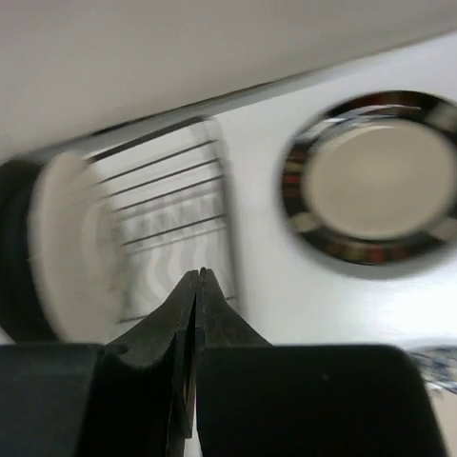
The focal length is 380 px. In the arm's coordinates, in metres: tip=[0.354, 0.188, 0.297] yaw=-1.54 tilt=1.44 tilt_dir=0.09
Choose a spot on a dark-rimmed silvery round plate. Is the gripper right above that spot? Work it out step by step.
Dark-rimmed silvery round plate: at (383, 181)
Spot straight below the gripper: (325, 385)
Gap right in the picture ≈ 0.098 m
Gap up in the picture ≈ 0.203 m
Picture right, in the arm's axes = (cos(yaw), sin(yaw)) = (cos(-1.54), sin(-1.54)) = (0.031, -1.000)
Picture up, in the arm's axes = (-sin(yaw), cos(yaw)) = (1.000, 0.031)
Move = gap right * picture right + gap up * picture up = 0.098 * (0.031, -1.000) + 0.203 * (1.000, 0.031) = (0.206, -0.092) m
New position = tip + move = (0.354, 0.188) + (0.206, -0.092) = (0.560, 0.096) m
Distance to move = sqrt(0.206^2 + (-0.092)^2) = 0.226 m
Lined up (within 0.02 m)? 0.226 >= 0.02, so no
